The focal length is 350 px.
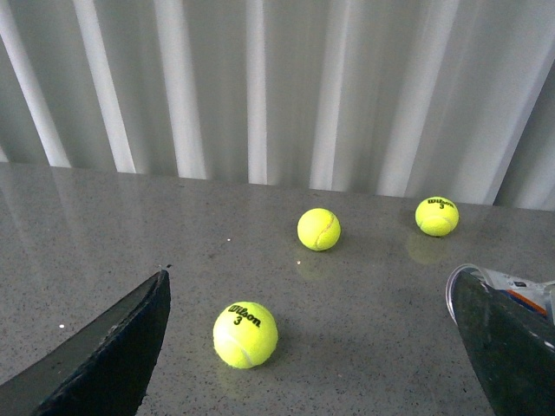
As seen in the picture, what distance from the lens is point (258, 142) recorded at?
0.698m

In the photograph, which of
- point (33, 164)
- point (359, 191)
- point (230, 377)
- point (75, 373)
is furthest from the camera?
point (33, 164)

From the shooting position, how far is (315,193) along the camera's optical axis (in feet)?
2.367

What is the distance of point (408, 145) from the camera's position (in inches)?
25.92

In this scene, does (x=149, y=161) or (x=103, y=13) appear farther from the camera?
(x=149, y=161)

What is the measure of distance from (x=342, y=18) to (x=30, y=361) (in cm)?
63.3

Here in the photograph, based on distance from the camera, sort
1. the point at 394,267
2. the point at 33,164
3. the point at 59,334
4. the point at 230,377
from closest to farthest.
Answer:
the point at 230,377 → the point at 59,334 → the point at 394,267 → the point at 33,164

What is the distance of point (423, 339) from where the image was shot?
414mm

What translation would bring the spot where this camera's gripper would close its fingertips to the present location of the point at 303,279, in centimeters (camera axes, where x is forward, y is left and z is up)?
(39.5, -2.8, -7.4)

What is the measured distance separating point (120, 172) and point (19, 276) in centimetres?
35.1

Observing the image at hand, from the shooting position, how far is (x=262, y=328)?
35.6 centimetres

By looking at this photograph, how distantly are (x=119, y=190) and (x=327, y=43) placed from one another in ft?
1.609

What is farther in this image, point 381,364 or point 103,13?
point 103,13

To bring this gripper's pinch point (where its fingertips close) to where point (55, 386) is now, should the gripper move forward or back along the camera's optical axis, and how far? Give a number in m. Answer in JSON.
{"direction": "back", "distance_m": 0.043}

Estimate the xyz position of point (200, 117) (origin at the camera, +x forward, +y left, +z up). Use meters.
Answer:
(0.687, 0.151, 0.190)

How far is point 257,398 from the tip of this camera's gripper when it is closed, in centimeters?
29.5

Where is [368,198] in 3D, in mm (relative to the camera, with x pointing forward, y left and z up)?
(715, -190, 31)

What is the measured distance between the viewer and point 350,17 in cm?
55.2

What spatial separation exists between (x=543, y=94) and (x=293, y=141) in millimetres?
451

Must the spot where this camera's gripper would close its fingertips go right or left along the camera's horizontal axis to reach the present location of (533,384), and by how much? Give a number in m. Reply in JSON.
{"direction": "right", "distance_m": 0.045}

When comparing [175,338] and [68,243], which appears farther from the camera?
[68,243]

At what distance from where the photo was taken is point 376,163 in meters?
0.705

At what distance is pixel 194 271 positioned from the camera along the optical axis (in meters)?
0.503

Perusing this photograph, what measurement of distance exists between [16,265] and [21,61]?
0.422 m

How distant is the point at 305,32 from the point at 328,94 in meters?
0.110

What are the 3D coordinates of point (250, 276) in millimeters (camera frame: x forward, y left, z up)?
(498, 38, -91)

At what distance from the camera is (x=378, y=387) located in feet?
1.180
